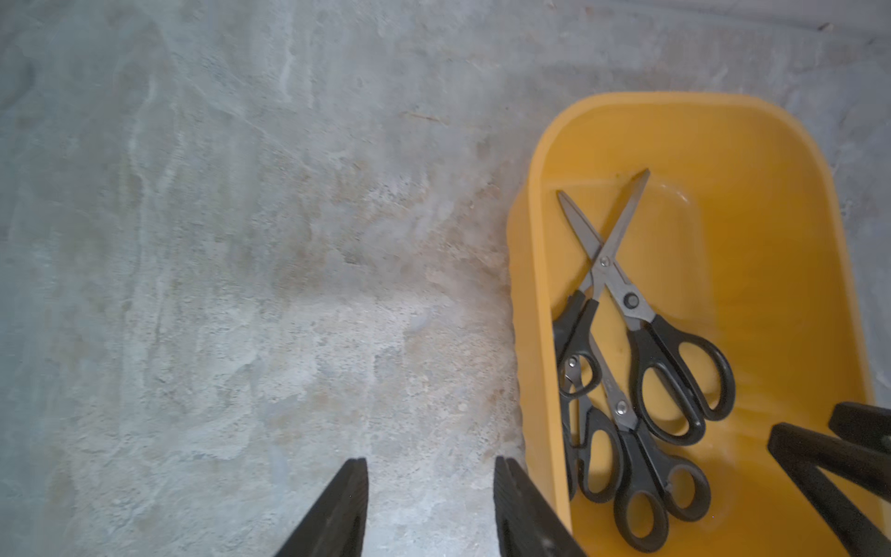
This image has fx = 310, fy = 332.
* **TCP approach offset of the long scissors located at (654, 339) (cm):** 10.4
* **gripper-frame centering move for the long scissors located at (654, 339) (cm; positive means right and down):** (+14.3, +3.0)
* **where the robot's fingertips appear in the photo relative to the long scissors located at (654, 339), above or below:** below
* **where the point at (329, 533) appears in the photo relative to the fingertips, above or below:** below
